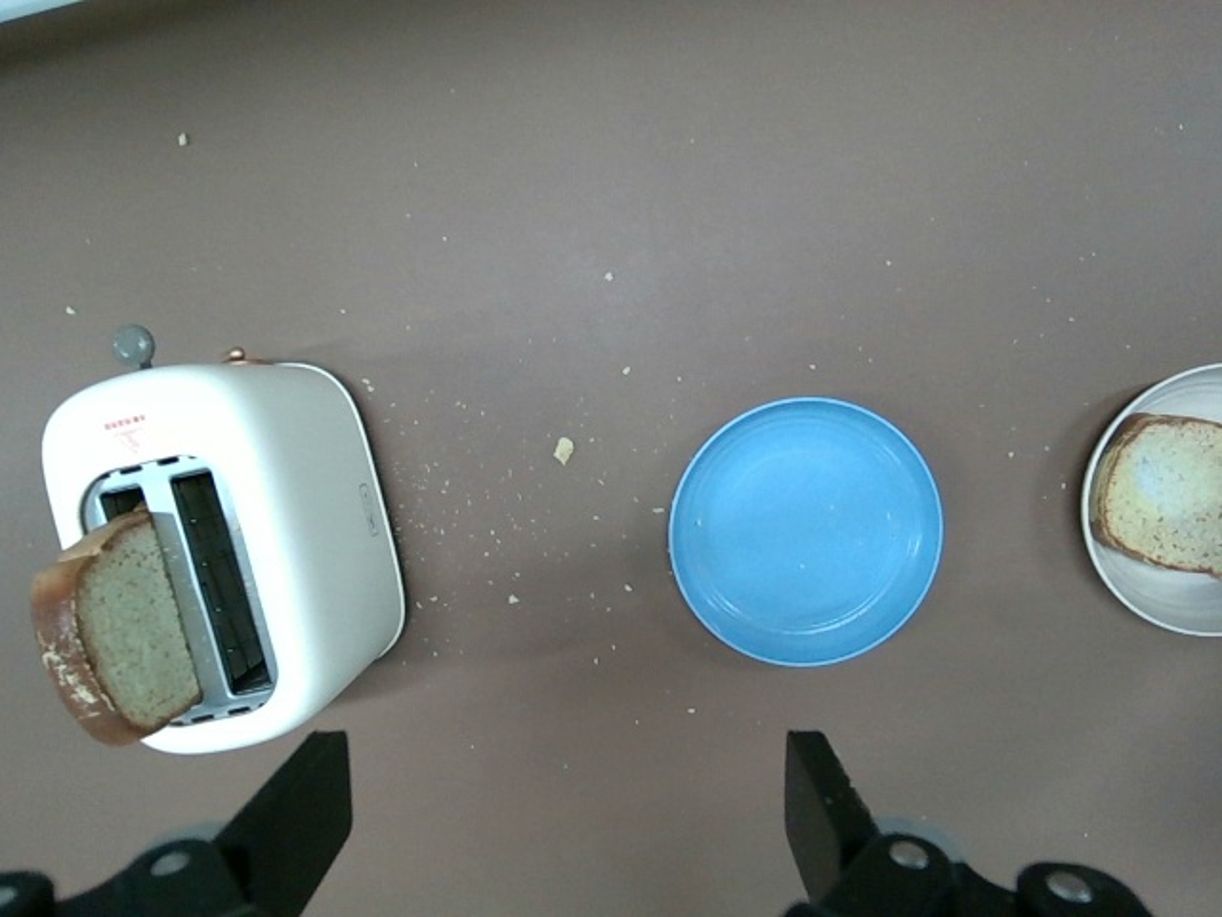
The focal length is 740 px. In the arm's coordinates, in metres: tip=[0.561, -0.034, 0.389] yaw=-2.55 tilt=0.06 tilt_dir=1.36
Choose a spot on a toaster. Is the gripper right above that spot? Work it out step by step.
Toaster: pixel (243, 453)
Spot straight below the gripper: (628, 479)
Gap right in the picture ≈ -0.205 m
Gap up in the picture ≈ 0.041 m
Picture right, in the arm's axes = (cos(yaw), sin(yaw)) = (cos(-2.55), sin(-2.55)) = (-0.830, -0.558)
Picture up, in the arm's axes = (-sin(yaw), cos(yaw)) = (0.558, -0.830)
Move = gap right · picture right + gap up · picture up = -0.205 · (-0.830, -0.558) + 0.041 · (0.558, -0.830) = (0.193, 0.080) m
Target = tip + move = (0.561, -0.034) + (0.193, 0.080) = (0.754, 0.046) m
Distance to move = √(0.193² + 0.080²) = 0.209 m
Lined up (within 0.02 m)? 0.209 ≥ 0.02, so no
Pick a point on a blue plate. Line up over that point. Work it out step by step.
Blue plate: pixel (808, 511)
Spot straight below the gripper: (628, 479)
Gap right in the picture ≈ 0.134 m
Gap up in the picture ≈ -0.025 m
Picture right, in the arm's axes = (cos(yaw), sin(yaw)) = (cos(-2.55), sin(-2.55)) = (-0.830, -0.558)
Picture up, in the arm's axes = (-sin(yaw), cos(yaw)) = (0.558, -0.830)
Move = gap right · picture right + gap up · picture up = 0.134 · (-0.830, -0.558) + (-0.025) · (0.558, -0.830) = (-0.125, -0.054) m
Target = tip + move = (0.561, -0.034) + (-0.125, -0.054) = (0.436, -0.088) m
Distance to move = √((-0.125)² + (-0.054)²) = 0.136 m
Lined up already (within 0.02 m)? 0.136 ≥ 0.02, so no
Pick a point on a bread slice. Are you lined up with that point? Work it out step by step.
Bread slice: pixel (107, 621)
Spot straight below the gripper: (628, 479)
Gap right in the picture ≈ -0.248 m
Gap up in the picture ≈ -0.034 m
Picture right, in the arm's axes = (cos(yaw), sin(yaw)) = (cos(-2.55), sin(-2.55)) = (-0.830, -0.558)
Picture up, in the arm's axes = (-sin(yaw), cos(yaw)) = (0.558, -0.830)
Move = gap right · picture right + gap up · picture up = -0.248 · (-0.830, -0.558) + (-0.034) · (0.558, -0.830) = (0.187, 0.167) m
Target = tip + move = (0.561, -0.034) + (0.187, 0.167) = (0.748, 0.133) m
Distance to move = √(0.187² + 0.167²) = 0.251 m
Lined up (within 0.02 m)? 0.251 ≥ 0.02, so no
